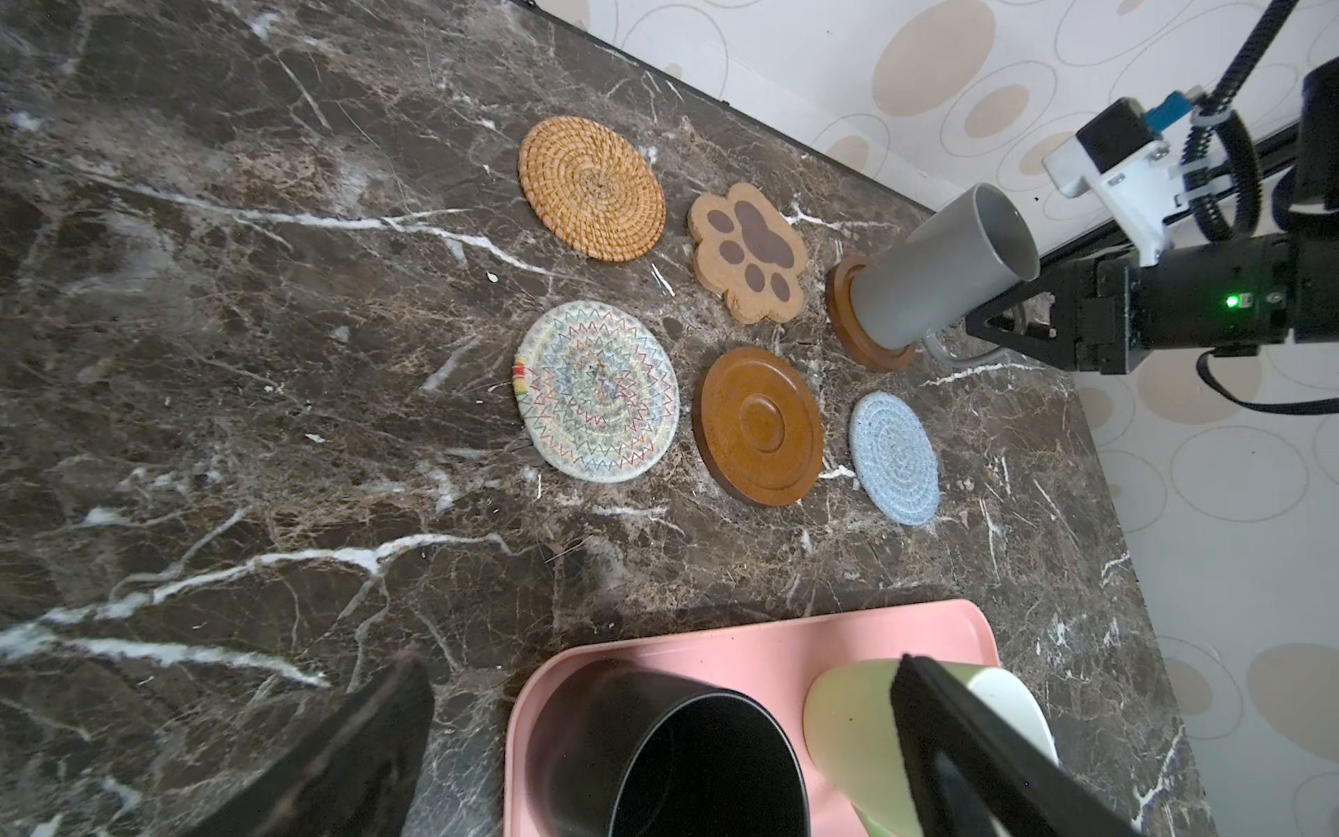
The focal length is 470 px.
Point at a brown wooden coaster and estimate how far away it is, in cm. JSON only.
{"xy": [755, 411], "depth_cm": 33.6}
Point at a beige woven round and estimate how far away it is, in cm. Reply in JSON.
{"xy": [588, 181], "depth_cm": 32.2}
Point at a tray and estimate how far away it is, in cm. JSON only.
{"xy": [769, 658], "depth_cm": 29.0}
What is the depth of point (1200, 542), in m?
0.566
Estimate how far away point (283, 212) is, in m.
0.233
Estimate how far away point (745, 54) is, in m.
0.432
